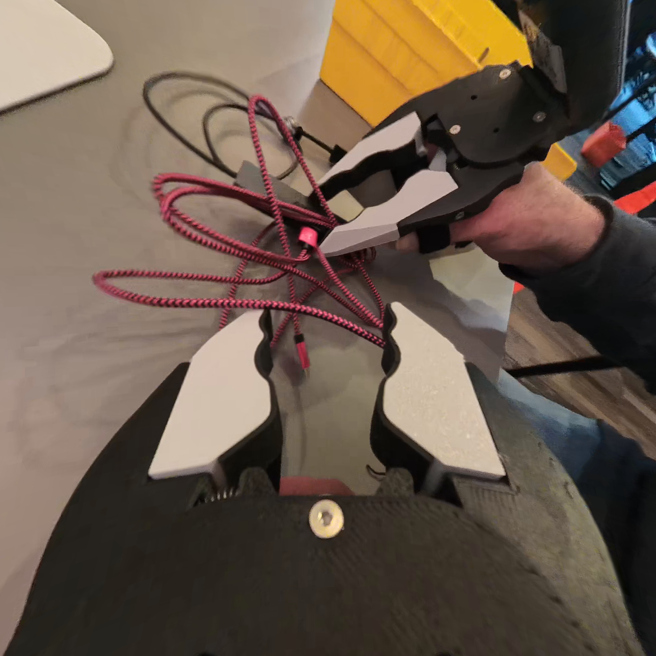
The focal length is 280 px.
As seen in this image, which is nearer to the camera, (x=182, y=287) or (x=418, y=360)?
(x=418, y=360)

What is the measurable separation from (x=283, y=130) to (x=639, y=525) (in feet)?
1.39

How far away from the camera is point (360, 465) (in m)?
0.18

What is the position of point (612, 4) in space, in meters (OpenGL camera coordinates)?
(0.111, 0.126, -0.108)

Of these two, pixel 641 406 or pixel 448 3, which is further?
pixel 641 406

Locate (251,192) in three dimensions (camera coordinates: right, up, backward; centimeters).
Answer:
(-4.7, 8.4, -17.0)

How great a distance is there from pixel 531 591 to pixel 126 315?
0.19 metres

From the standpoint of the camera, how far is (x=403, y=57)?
0.26 m

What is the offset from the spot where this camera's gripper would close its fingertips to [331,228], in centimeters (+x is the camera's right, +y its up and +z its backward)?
(0.3, 6.0, -5.3)

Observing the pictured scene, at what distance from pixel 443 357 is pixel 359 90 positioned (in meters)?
0.35

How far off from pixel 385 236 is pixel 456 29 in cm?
40.7

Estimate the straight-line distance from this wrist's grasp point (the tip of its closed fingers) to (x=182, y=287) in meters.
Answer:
0.10

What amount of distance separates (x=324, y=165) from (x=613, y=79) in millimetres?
201

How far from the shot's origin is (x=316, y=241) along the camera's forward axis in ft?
0.65

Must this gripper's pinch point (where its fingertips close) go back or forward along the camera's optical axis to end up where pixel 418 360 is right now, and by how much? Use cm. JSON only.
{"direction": "back", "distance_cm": 5.3}

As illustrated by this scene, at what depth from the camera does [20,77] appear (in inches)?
6.94

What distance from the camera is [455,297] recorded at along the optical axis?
0.924ft

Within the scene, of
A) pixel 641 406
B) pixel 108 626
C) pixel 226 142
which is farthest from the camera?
pixel 641 406

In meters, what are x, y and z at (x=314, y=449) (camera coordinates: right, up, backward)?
(-0.009, -0.077, -0.175)

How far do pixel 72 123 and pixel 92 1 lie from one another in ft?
0.45

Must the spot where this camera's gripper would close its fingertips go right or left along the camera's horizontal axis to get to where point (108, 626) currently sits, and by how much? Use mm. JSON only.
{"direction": "left", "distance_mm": 31}

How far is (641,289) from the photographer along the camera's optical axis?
0.622 feet

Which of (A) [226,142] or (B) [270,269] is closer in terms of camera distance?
(B) [270,269]

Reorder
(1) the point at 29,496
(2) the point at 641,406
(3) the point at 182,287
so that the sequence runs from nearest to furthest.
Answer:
1. (1) the point at 29,496
2. (3) the point at 182,287
3. (2) the point at 641,406

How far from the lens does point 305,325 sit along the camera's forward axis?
20.2cm

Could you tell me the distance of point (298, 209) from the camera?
18.3cm

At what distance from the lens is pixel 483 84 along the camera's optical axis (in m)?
0.17
